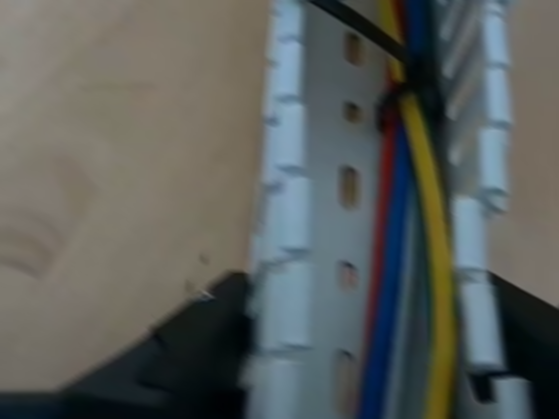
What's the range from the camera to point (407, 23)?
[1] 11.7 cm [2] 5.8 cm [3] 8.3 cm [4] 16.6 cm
[1]
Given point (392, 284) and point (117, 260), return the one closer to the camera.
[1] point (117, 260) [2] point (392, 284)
[2]
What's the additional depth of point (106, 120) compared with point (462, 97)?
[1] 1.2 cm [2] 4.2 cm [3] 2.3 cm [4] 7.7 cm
[2]
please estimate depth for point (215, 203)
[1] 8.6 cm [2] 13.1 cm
[2]
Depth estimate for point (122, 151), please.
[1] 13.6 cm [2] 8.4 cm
[1]
